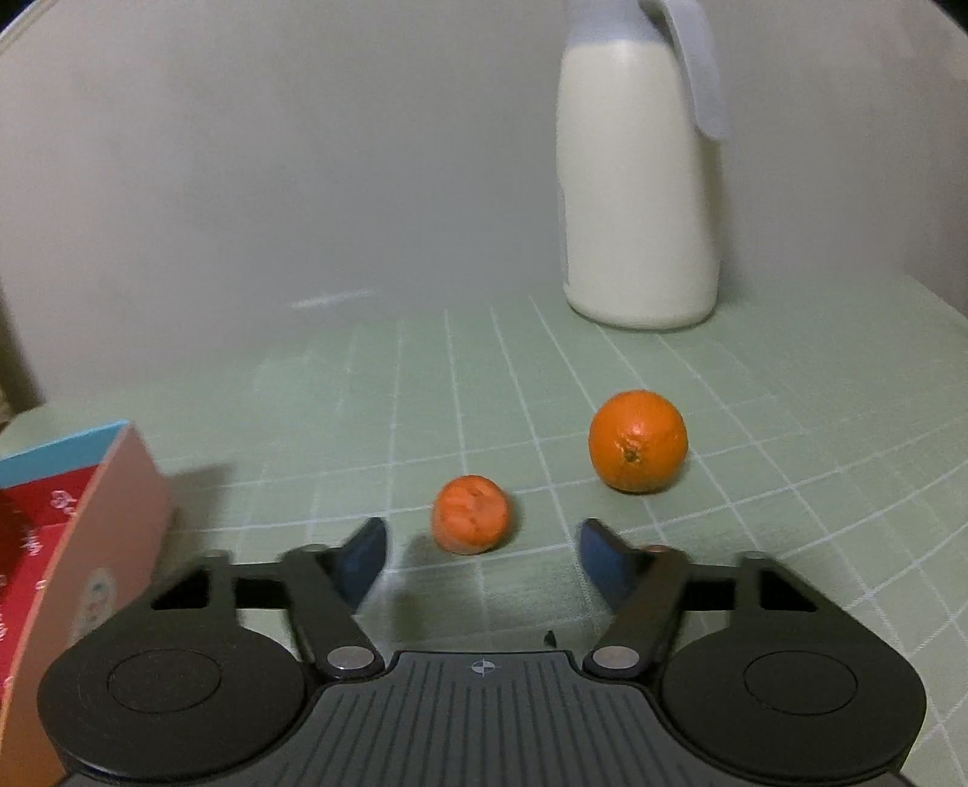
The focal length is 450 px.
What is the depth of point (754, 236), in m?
0.40
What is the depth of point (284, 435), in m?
0.26
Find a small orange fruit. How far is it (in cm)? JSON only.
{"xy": [471, 515], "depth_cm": 16.6}
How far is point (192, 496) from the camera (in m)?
0.22
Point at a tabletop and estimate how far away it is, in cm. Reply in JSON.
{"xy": [755, 515], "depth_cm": 16.6}
